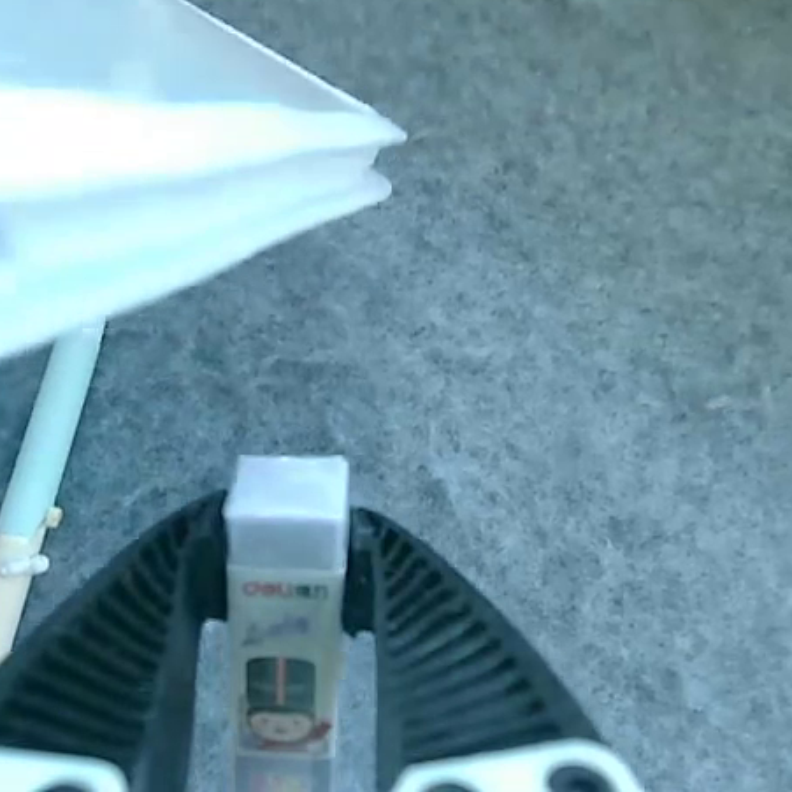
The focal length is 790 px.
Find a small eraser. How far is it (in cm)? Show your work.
Position in the image: (285, 603)
Edge pixels: (227, 624), (341, 624)
Apparent size = 341 − 227 = 114 px
Physical size ≈ 1.7 cm
Distance from the camera = focal length × physical size ÷ apparent size = 790 × 1.7 ÷ 114 = 11.8 cm
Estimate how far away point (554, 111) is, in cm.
27.5
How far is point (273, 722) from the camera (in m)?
0.127
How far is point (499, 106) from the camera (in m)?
0.274
